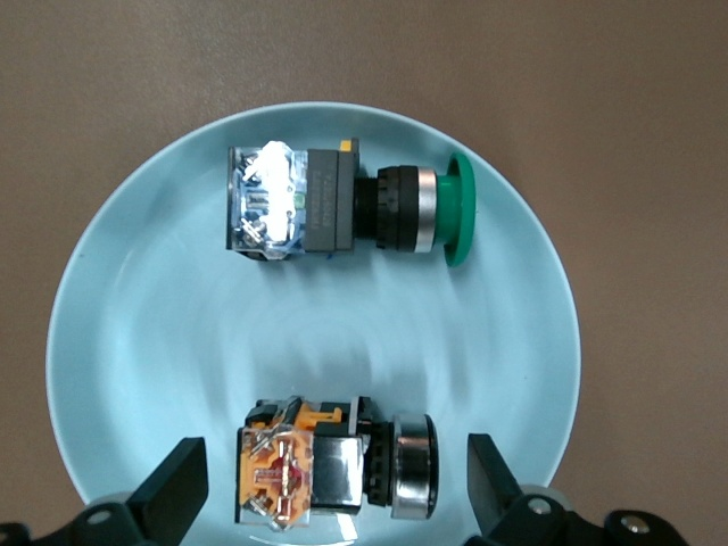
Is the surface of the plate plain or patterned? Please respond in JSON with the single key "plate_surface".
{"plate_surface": "plain"}
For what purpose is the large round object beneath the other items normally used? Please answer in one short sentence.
It is a plate, which is normally used for serving or holding food.
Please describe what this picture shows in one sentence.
The picture shows two push-button-style electrical components, one with a green mushroom-shaped head and one with orange internal parts, on a light blue plate on a brown surface, with black gripper fingers at the lower edge.
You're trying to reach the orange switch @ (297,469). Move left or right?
left
